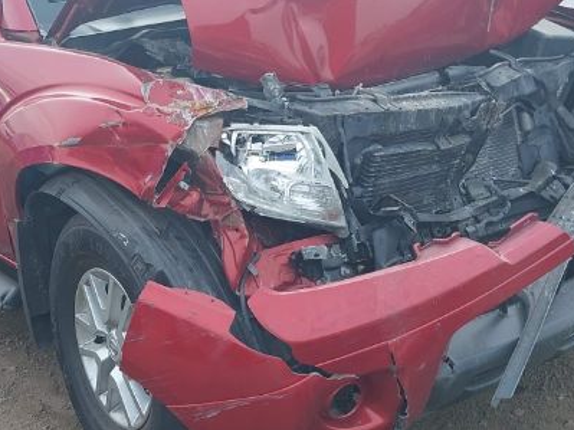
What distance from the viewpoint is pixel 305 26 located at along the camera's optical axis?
270 cm

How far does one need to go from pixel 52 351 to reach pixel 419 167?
1899mm

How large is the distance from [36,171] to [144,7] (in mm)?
722

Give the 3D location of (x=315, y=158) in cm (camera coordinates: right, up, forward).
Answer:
(7, 15, 251)

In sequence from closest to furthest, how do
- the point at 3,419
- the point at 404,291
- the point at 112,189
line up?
1. the point at 404,291
2. the point at 112,189
3. the point at 3,419

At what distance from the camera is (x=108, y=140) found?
2571mm

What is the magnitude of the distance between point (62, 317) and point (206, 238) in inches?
31.0

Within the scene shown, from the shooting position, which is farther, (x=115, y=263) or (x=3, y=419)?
(x=3, y=419)

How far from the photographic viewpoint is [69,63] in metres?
2.83

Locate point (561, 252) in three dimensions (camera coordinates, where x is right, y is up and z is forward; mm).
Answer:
(712, -97, 2575)

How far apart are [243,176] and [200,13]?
21.5 inches

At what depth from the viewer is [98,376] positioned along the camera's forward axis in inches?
118

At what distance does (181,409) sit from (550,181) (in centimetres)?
143

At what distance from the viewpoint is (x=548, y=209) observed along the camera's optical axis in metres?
3.08

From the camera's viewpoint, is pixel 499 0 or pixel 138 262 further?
pixel 499 0

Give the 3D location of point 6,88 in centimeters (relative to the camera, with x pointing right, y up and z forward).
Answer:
(-93, 42, 304)

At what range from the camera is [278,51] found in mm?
2692

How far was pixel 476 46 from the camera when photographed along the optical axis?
318cm

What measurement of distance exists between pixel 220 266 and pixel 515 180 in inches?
46.1

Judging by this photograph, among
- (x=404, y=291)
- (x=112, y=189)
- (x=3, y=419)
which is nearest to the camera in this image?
(x=404, y=291)

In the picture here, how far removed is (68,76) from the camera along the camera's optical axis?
9.21 feet

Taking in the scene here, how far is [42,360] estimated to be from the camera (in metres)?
3.78
